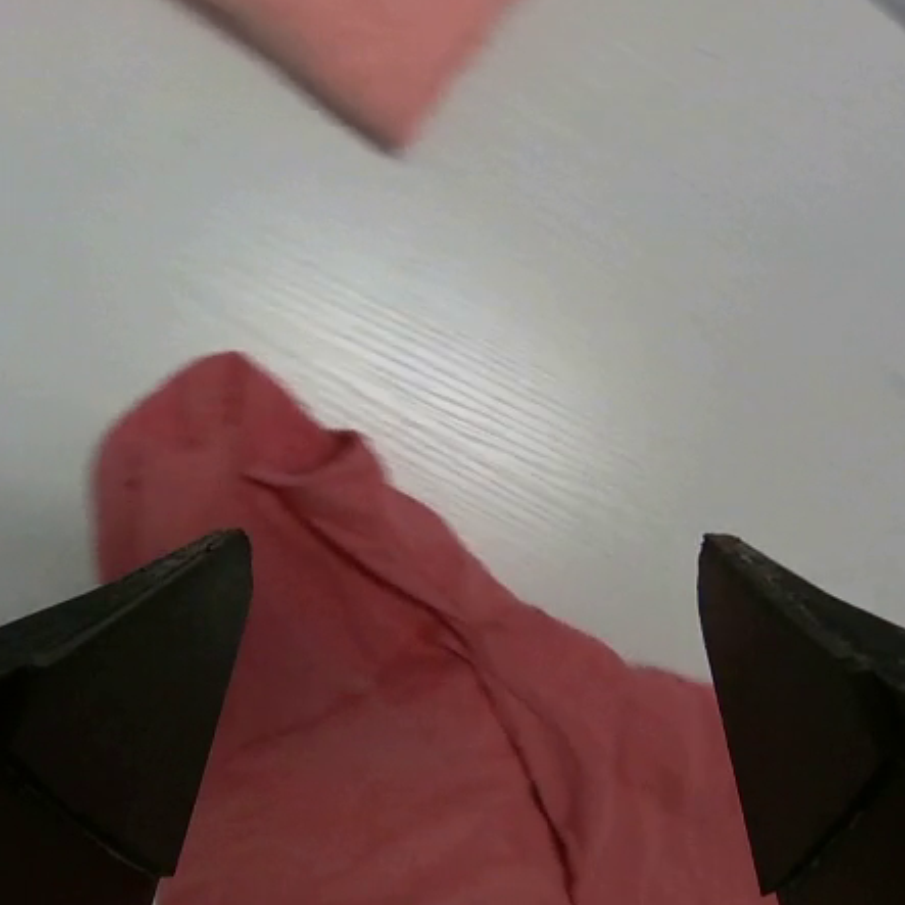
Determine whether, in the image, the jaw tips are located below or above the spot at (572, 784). In the image, the jaw tips are above the spot at (572, 784).
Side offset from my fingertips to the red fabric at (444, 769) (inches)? Approximately 0.7 in left.
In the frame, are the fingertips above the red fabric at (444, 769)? Yes.
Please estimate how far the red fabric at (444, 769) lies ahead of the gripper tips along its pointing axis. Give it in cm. That'd be 3.4 cm.
